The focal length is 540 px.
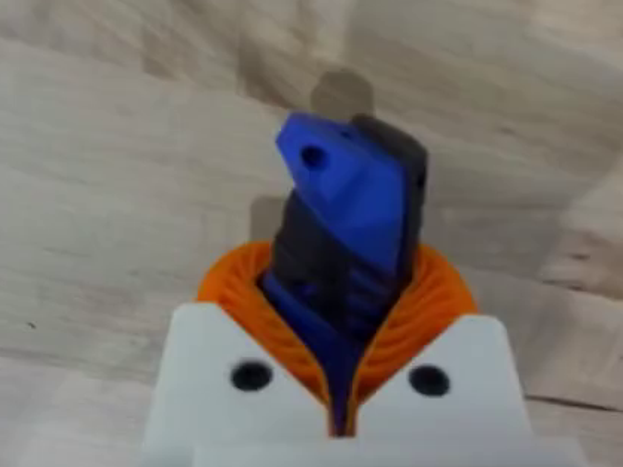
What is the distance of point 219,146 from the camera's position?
213mm

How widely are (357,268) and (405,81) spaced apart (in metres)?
0.078

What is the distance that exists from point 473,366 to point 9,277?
0.652ft

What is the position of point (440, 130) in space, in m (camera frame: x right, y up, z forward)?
(0.051, 0.041, 0.213)

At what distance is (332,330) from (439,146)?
3.56 inches

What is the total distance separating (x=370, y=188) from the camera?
17.1 cm

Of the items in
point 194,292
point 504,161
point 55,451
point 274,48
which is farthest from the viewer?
point 55,451

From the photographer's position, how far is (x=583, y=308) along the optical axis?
249 mm

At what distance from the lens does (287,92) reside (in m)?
0.205

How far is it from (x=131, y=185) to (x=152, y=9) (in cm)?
6.7

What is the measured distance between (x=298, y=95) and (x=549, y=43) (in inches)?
3.73

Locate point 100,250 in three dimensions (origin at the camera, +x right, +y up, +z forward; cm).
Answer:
(-8.9, -0.7, 23.2)

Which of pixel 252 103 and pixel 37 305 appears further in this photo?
pixel 37 305

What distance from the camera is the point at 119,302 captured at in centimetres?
24.2

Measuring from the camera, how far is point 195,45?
7.77 inches

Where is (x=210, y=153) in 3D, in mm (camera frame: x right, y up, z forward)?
(-40, 31, 215)

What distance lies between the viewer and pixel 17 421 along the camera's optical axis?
268 millimetres

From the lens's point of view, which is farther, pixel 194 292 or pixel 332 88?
pixel 194 292

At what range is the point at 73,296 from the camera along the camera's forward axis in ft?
0.790

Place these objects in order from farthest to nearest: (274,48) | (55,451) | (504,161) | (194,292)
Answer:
(55,451) > (194,292) > (504,161) > (274,48)

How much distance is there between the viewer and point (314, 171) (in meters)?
0.170

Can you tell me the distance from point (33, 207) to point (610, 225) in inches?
9.51

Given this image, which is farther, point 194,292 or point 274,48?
point 194,292
